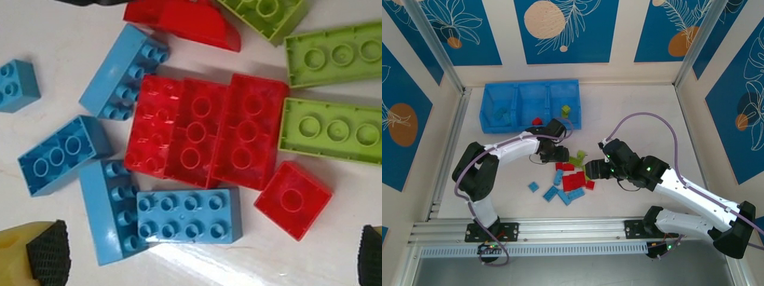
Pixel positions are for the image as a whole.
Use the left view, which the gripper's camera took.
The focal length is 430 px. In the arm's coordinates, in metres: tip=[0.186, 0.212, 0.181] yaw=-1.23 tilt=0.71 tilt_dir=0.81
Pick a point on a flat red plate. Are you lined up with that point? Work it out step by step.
Flat red plate: pixel (211, 131)
Going straight down, the gripper lands at: (312, 195)
Offset right in the picture: about -0.059 m
Offset up in the picture: about 0.036 m
Picture right, in the arm's axes = (cos(yaw), sin(yaw)) = (cos(-1.23), sin(-1.23)) = (0.334, -0.942)
Picture up, in the arm's axes = (-sin(yaw), cos(yaw)) = (0.942, 0.334)
Move = offset right * picture right + offset up * picture up = -0.059 * (0.334, -0.942) + 0.036 * (0.942, 0.334) = (0.014, 0.068) m
Target = tip + move = (0.186, 0.212) + (0.014, 0.068) = (0.200, 0.280) m
Length of the move = sqrt(0.014^2 + 0.068^2) = 0.069 m
Lined up (within 0.02 m)? 0.069 >= 0.02, so no
